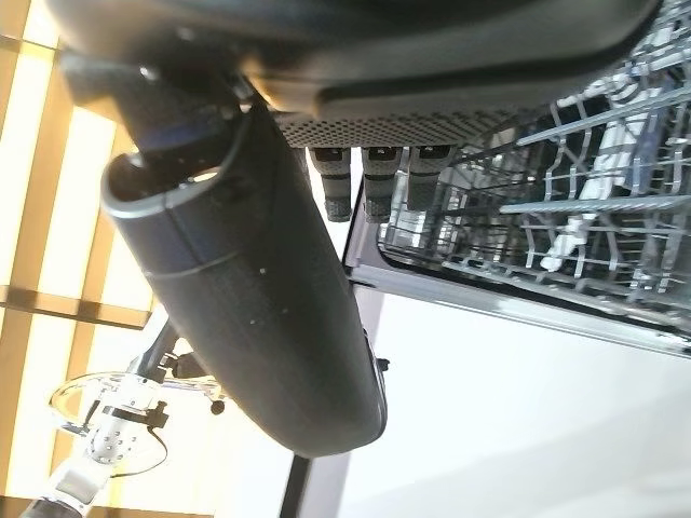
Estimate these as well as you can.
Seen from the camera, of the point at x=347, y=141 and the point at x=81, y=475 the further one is the point at x=81, y=475.
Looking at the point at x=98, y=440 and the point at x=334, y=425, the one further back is the point at x=98, y=440.
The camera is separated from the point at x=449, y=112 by 6.2 centimetres.
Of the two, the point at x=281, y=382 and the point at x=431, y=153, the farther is the point at x=431, y=153.
